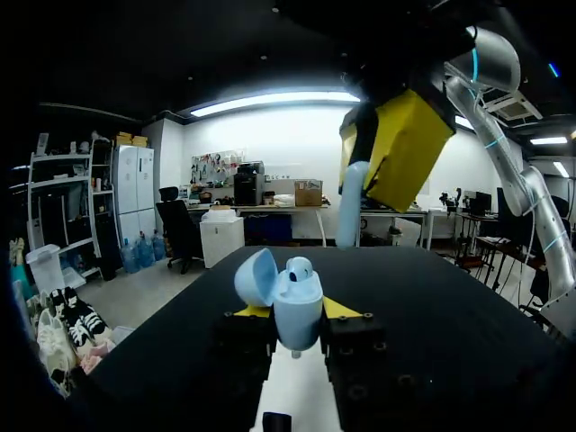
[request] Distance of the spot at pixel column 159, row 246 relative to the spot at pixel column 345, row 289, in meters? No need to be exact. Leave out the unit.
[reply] 3.05
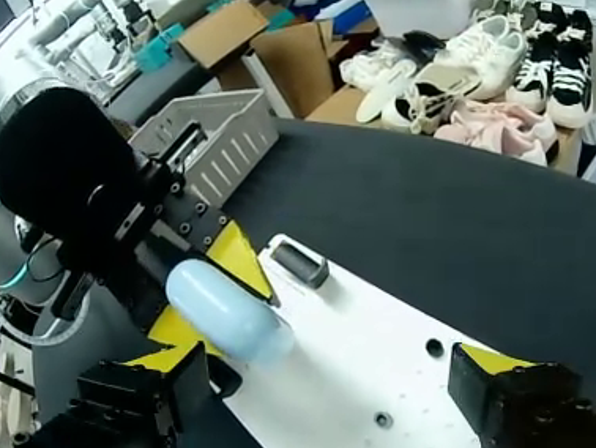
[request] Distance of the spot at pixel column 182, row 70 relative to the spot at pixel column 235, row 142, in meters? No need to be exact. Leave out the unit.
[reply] 1.13
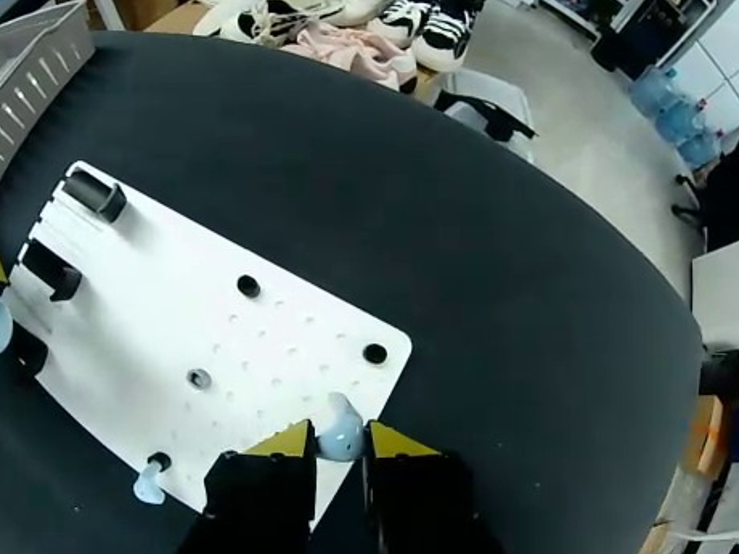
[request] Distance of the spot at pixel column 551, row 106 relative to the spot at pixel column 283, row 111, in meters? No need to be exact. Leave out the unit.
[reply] 1.73
